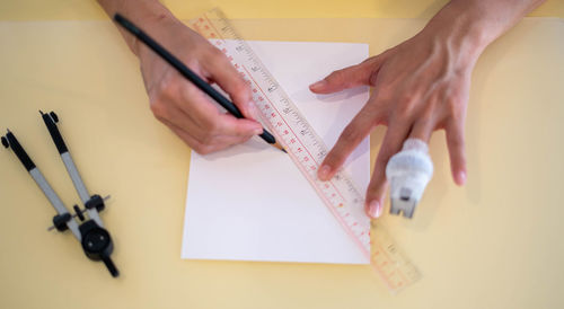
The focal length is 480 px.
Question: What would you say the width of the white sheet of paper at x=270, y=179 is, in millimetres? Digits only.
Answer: 167

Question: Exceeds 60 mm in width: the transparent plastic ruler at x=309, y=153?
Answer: No

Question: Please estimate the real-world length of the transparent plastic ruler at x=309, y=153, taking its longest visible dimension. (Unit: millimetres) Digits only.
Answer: 312

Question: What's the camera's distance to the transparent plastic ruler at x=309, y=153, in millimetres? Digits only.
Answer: 441

